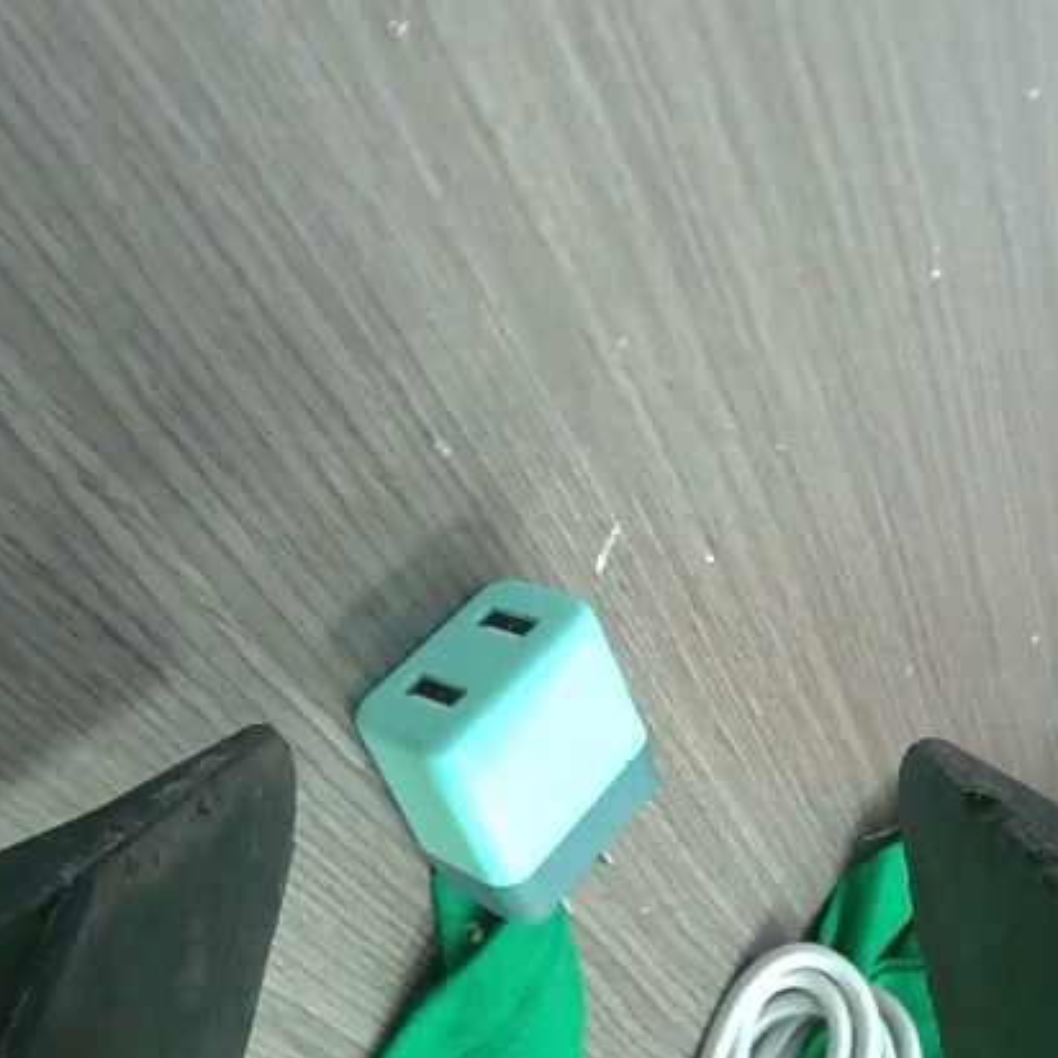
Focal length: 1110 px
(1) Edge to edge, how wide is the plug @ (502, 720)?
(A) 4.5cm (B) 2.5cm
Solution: A
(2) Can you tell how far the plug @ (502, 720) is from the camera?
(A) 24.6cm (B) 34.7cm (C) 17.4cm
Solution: C
